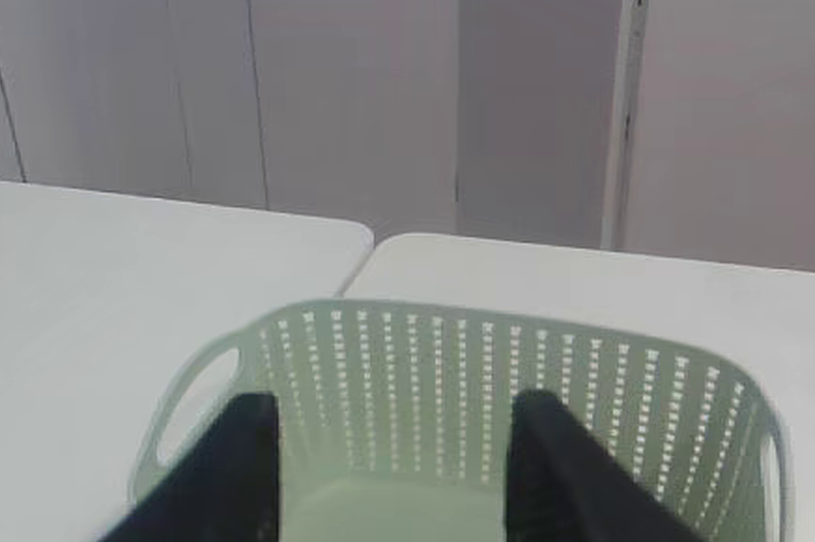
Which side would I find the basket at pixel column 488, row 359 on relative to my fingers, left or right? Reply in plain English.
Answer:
To reach the basket at pixel column 488, row 359, the hand has to go right.
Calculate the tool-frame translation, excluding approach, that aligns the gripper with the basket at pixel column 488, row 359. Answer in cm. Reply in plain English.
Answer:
To center the basket at pixel column 488, row 359 on the tool axis, the gripper moves 4.5 centimetres to the right and 12.9 centimetres down.
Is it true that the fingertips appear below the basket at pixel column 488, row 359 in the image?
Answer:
Yes.
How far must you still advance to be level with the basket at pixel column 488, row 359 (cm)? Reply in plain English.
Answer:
Depth-wise, along the approach, the basket at pixel column 488, row 359 lies in front of the fingers by 25.0 centimetres.
